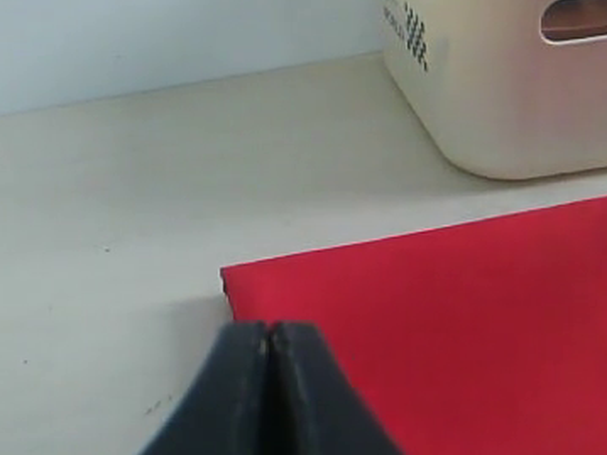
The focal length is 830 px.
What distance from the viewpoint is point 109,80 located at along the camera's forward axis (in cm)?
66.8

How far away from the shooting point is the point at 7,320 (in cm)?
44.3

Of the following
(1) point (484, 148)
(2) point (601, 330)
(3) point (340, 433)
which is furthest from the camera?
(1) point (484, 148)

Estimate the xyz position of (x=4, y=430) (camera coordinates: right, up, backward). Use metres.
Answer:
(-0.134, -0.091, -0.379)

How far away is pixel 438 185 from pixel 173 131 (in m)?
0.210

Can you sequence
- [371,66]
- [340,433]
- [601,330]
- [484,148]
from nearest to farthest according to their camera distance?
[340,433] → [601,330] → [484,148] → [371,66]

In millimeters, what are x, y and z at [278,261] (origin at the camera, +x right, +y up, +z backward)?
(-14, -18, -453)

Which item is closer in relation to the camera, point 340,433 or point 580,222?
point 340,433

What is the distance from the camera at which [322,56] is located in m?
0.697

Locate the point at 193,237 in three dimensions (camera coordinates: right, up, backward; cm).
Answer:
(-6.5, -0.6, -49.4)

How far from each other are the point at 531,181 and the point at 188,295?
220 millimetres

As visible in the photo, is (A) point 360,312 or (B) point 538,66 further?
(B) point 538,66

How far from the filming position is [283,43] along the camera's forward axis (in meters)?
0.682

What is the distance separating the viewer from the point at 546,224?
18.08 inches

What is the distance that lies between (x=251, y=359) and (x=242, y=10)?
58.9 centimetres

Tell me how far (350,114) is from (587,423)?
32.2 centimetres

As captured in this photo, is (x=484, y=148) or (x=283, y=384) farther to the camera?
(x=484, y=148)

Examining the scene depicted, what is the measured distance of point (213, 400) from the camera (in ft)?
0.305

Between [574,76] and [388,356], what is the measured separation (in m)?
0.199

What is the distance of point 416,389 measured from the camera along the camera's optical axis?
0.367m

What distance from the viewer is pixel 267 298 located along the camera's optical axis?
1.397 ft

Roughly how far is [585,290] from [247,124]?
288mm

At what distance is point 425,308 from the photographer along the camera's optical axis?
0.410 meters
